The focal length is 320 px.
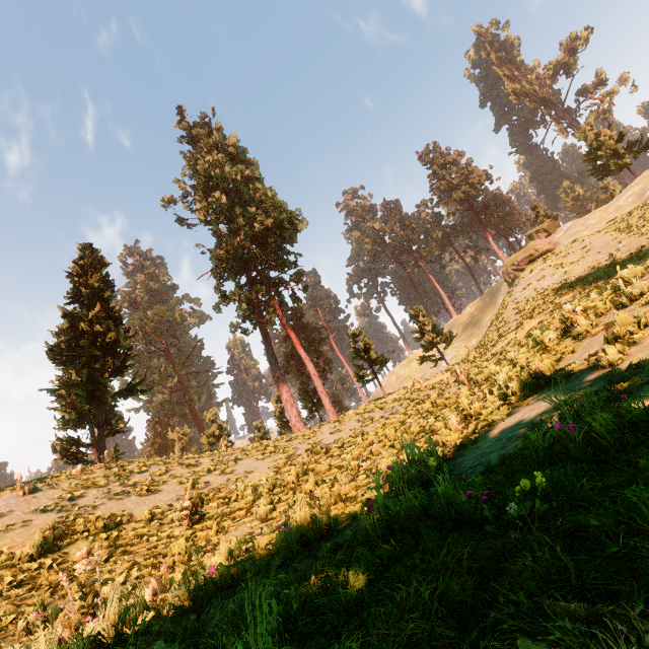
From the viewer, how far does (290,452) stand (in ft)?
44.9

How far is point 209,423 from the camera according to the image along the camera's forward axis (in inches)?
1431

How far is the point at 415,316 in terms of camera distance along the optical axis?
122 ft

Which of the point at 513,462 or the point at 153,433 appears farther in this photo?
the point at 153,433

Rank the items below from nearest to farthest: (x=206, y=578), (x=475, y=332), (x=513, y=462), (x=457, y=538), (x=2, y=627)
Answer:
(x=457, y=538) → (x=513, y=462) → (x=206, y=578) → (x=2, y=627) → (x=475, y=332)

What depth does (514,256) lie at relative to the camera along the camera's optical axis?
120ft

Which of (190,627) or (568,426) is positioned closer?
(190,627)

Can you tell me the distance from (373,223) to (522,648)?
244 ft

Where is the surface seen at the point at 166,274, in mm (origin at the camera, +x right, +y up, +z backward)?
(-33530, 10673, -69000)

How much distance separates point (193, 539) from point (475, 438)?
23.2 ft

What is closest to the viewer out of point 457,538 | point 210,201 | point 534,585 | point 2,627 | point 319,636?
point 534,585

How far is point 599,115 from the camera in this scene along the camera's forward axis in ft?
206

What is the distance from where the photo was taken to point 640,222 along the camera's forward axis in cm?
2344

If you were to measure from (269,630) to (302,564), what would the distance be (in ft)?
5.08

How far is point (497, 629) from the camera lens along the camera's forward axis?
49.8 inches

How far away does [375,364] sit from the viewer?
2597 centimetres

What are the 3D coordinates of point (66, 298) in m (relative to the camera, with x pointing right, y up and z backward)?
(-18.18, 1.82, -22.86)

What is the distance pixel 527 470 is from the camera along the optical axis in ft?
8.38

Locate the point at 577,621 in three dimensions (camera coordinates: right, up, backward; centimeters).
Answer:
(87, -102, -112)

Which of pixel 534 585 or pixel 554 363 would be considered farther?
pixel 554 363

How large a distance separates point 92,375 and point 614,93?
91349 mm

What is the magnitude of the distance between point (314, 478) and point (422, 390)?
10533 millimetres

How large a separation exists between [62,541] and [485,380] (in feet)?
44.1
